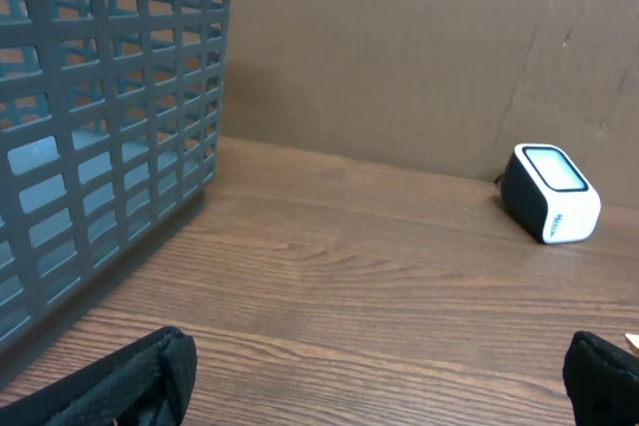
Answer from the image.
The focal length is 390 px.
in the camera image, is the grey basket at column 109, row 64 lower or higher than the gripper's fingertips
Higher.
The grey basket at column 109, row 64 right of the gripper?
No.
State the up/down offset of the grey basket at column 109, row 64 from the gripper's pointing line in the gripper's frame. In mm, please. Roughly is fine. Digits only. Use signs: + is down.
-53
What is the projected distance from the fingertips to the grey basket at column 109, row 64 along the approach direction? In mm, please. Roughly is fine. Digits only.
165
